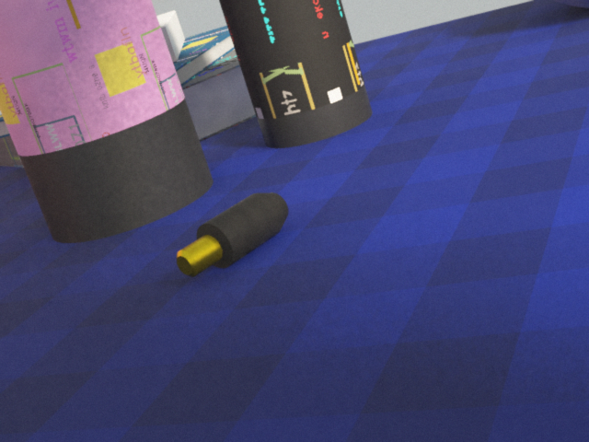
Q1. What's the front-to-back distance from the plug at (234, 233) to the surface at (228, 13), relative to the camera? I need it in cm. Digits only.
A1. 13.0

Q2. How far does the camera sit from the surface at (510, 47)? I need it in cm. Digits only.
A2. 50.0

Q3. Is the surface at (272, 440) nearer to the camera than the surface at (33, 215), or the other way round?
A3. surface at (272, 440)

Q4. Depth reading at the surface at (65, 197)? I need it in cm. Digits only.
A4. 37.9

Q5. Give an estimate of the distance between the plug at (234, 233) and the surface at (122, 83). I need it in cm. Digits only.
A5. 10.6

